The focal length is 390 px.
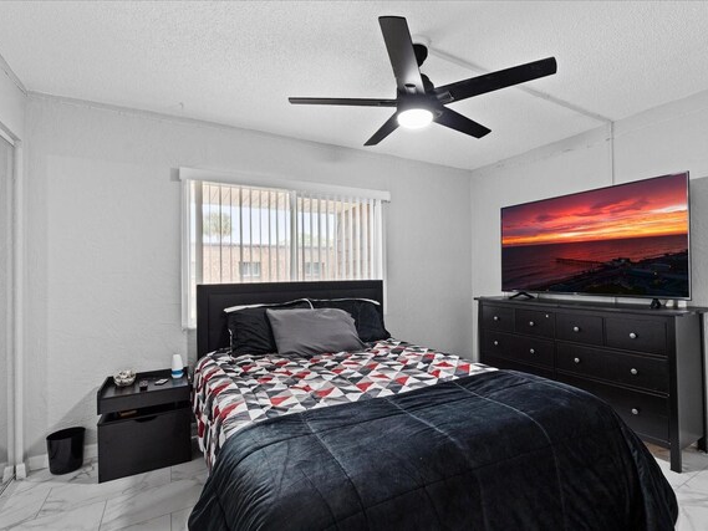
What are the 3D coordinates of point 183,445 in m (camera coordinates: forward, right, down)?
(2.66, -1.14, 1.21)

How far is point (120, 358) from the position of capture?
292 cm

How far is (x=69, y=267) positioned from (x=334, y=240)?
2.09 meters

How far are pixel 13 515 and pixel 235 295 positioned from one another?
1.78 m

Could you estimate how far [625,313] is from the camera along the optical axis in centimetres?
265

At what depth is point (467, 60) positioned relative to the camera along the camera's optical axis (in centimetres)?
232

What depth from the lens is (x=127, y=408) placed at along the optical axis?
250 cm

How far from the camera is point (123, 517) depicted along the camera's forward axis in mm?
2133

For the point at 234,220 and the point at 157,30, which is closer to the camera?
the point at 157,30

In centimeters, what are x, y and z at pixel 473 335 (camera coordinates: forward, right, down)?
(463, 145, 84)

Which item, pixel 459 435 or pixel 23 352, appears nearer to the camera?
pixel 459 435

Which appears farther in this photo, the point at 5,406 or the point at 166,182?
the point at 166,182

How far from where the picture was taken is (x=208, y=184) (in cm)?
326

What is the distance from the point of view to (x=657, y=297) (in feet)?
9.07

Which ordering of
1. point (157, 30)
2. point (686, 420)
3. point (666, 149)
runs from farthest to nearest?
1. point (666, 149)
2. point (686, 420)
3. point (157, 30)

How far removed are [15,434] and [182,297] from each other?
1282 mm

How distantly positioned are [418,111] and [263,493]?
180 cm

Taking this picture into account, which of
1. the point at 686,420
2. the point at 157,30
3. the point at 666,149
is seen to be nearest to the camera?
the point at 157,30

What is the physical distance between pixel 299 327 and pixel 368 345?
0.59 metres

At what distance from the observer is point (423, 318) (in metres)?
4.31

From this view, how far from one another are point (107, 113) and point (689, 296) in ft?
14.3

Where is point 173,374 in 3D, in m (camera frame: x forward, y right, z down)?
(2.89, -1.31, 0.80)

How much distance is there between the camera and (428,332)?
4334 mm
